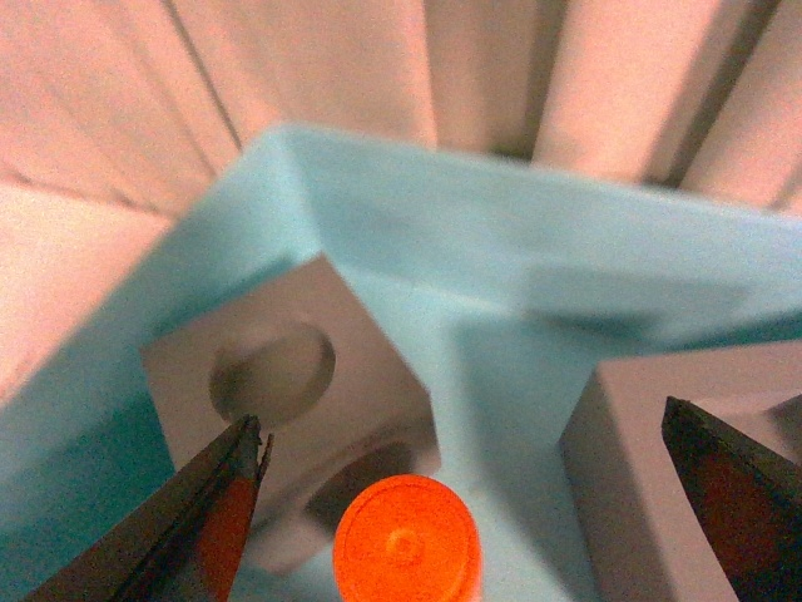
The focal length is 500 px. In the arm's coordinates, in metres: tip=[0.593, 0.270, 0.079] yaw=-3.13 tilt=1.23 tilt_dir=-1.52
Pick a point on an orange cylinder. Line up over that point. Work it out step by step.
Orange cylinder: at (407, 546)
Spot straight below the gripper: (446, 525)
Error right in the picture: about -0.012 m
Error up in the picture: about -0.006 m
Picture right, in the arm's axes = (cos(yaw), sin(yaw)) = (cos(-3.13), sin(-3.13)) = (-1.000, -0.012)
Picture up, in the arm's axes = (-sin(yaw), cos(yaw)) = (0.012, -1.000)
Move = error right * picture right + error up * picture up = -0.012 * (-1.000, -0.012) + (-0.006) * (0.012, -1.000) = (0.012, 0.006) m
Goal = tip + move = (0.593, 0.270) + (0.012, 0.006) = (0.605, 0.276) m
Length of the move = sqrt(0.012^2 + 0.006^2) = 0.013 m
Lined up before the move (within 0.02 m)? 0.013 < 0.02, so yes
